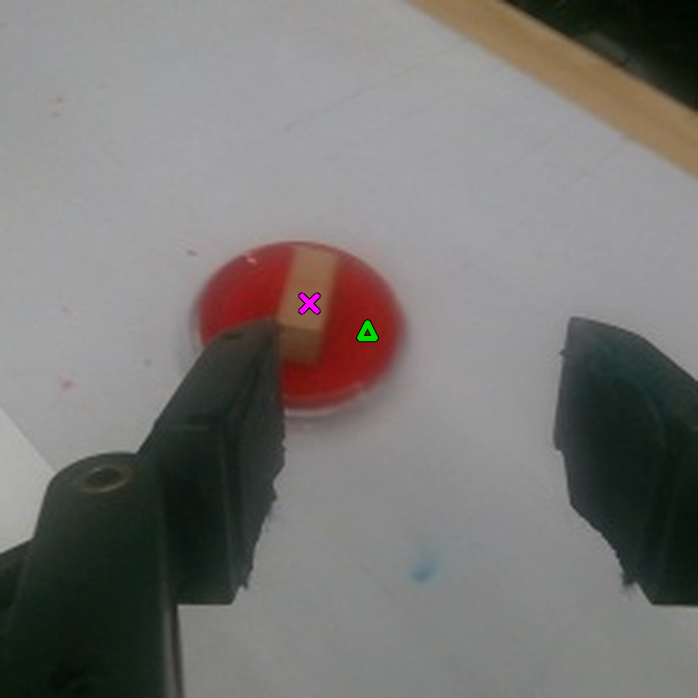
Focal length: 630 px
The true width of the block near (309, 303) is 0.7 inches.
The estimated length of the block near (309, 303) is 1.7 inches.
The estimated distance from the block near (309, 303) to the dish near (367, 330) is 1.2 inches.
